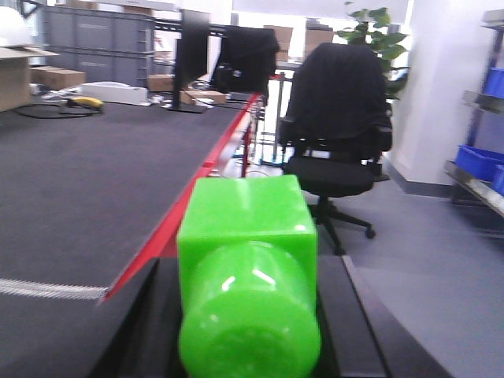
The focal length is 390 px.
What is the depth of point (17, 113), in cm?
155.7
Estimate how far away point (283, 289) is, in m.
0.080
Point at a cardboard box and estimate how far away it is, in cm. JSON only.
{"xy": [161, 82], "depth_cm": 238.8}
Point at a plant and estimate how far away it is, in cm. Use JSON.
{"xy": [365, 25], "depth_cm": 328.6}
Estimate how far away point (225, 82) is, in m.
2.356
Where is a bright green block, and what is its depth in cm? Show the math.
Pixel: (247, 235)
Endpoints: (180, 278), (315, 276)
Size in pixels = √((315 − 180)² + (278 − 276)²) = 135 px
Actual size ≈ 3.1 cm
Depth = focal length × actual size ÷ size in pixels = 390 × 3.1 ÷ 135 = 9.0 cm
